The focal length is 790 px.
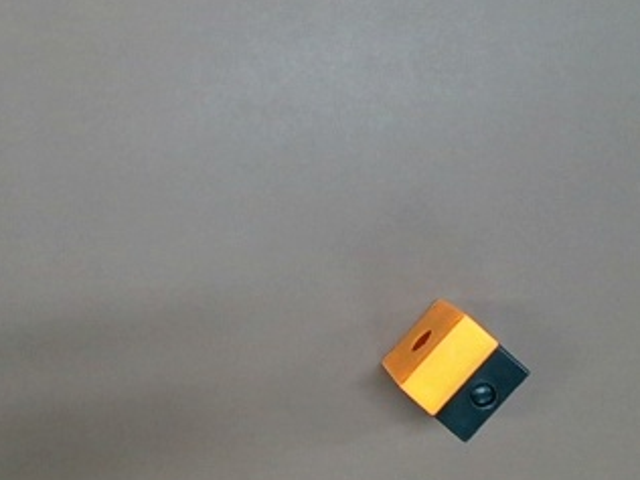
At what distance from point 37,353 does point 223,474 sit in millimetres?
183

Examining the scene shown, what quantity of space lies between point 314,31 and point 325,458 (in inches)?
13.68

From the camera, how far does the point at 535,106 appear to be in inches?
25.48

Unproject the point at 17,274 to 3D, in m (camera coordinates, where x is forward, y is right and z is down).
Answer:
(0.612, -0.246, 0.028)

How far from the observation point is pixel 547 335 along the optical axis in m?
0.67

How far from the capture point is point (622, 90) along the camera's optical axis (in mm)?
654

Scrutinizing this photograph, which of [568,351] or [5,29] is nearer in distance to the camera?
[5,29]

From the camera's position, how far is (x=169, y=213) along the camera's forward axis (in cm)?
62.2

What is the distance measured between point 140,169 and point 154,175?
1.2 cm

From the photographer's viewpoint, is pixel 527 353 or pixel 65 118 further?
pixel 527 353

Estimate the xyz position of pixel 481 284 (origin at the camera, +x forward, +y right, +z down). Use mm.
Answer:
(657, 128, 36)

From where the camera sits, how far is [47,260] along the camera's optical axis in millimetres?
614

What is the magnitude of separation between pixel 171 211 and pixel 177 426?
0.18 metres

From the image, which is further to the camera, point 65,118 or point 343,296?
point 343,296

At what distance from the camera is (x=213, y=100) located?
0.62m

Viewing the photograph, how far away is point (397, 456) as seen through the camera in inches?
26.13

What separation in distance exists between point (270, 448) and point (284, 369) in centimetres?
6.8

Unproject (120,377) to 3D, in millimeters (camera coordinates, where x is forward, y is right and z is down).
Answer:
(630, -164, 113)

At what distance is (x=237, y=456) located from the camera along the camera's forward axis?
64.8 centimetres

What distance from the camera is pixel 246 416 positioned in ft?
2.12

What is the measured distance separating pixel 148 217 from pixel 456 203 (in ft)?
0.81
